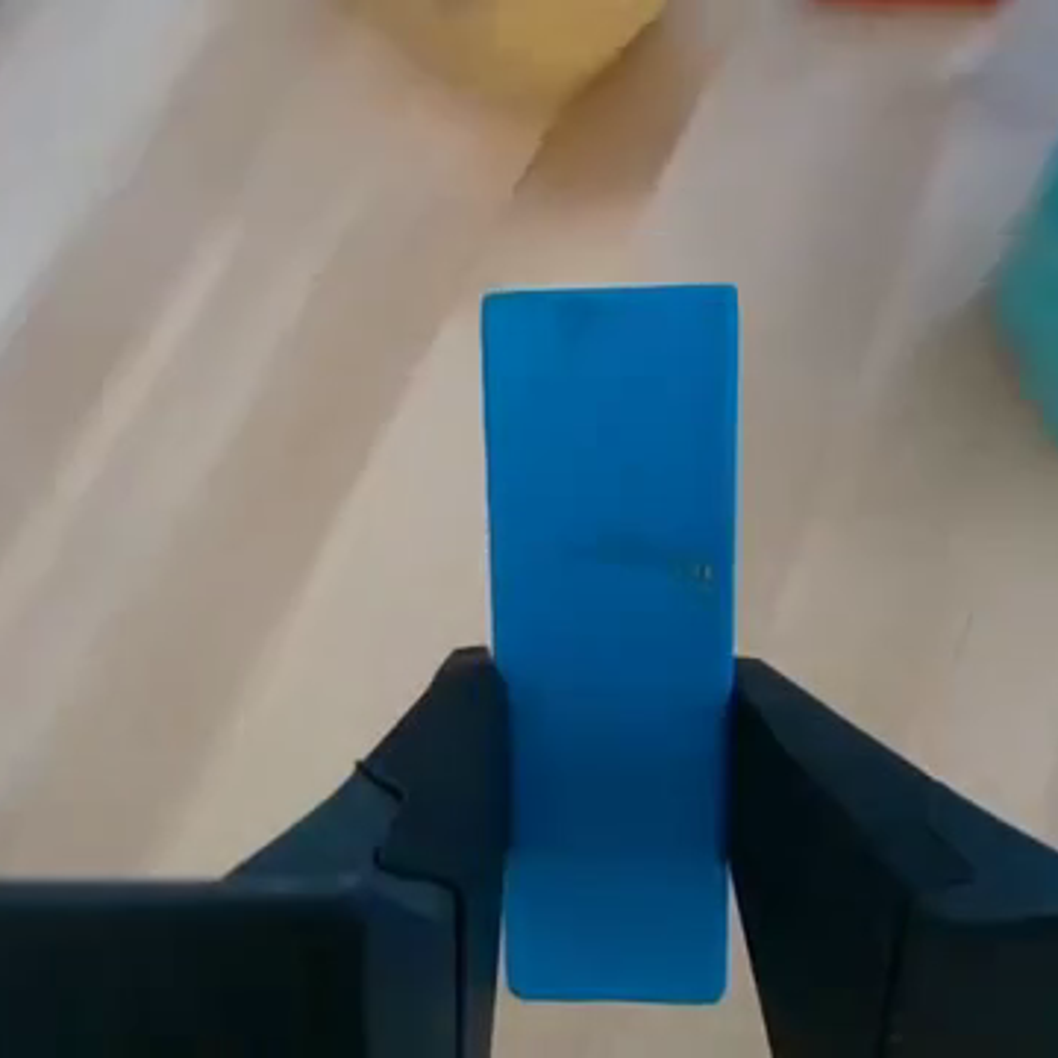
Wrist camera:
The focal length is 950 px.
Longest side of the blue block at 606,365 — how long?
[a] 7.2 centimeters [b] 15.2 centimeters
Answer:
a
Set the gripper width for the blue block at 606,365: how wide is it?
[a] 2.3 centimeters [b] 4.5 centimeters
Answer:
a
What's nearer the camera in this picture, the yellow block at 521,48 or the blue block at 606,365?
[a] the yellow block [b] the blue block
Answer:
b
